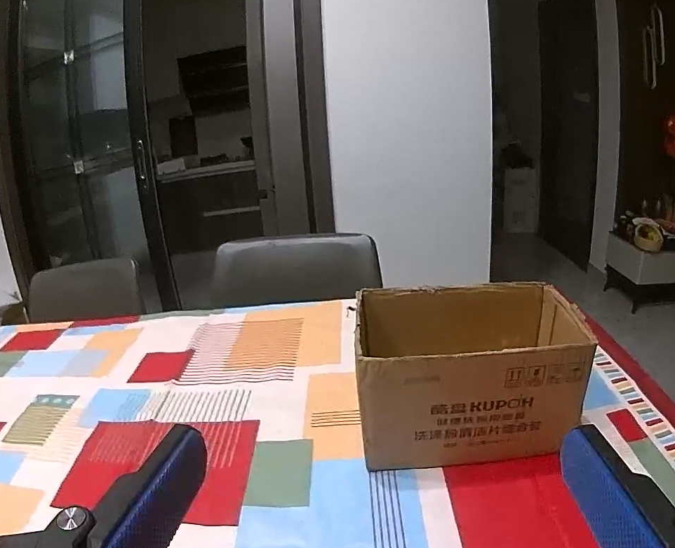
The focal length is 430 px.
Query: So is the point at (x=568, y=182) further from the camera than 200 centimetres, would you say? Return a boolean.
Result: True
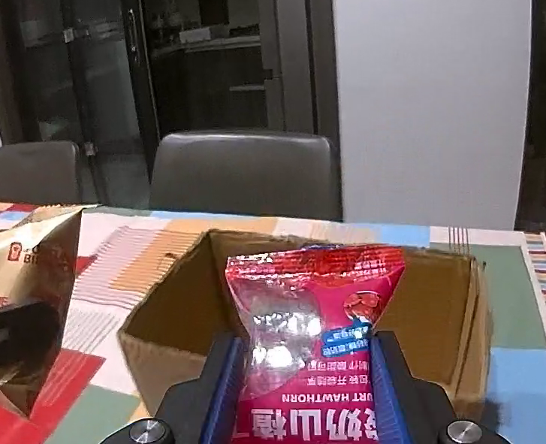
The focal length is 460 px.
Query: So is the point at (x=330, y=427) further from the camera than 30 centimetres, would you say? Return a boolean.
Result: False
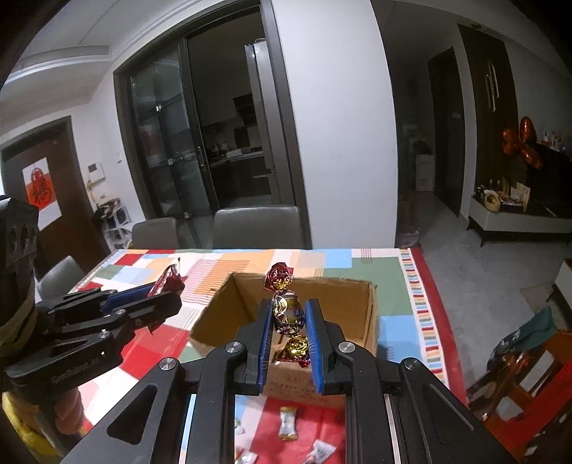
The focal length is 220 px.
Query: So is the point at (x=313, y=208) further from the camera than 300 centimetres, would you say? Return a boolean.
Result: False
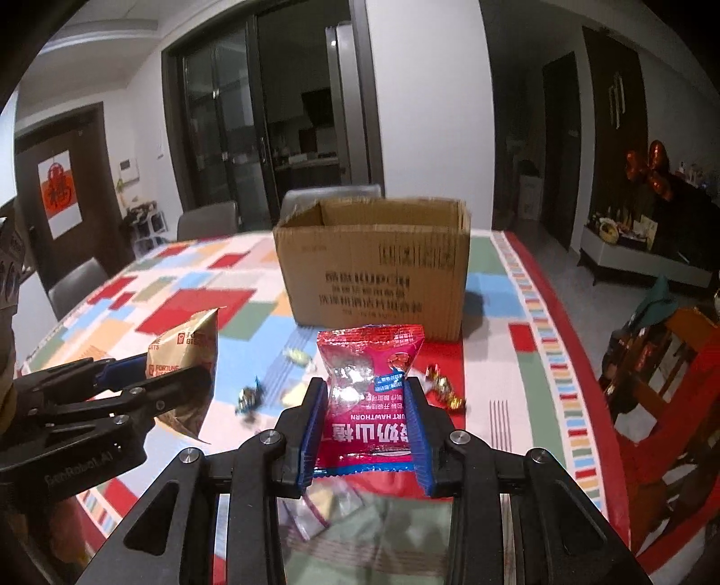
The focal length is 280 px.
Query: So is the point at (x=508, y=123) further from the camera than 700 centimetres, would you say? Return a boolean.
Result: False
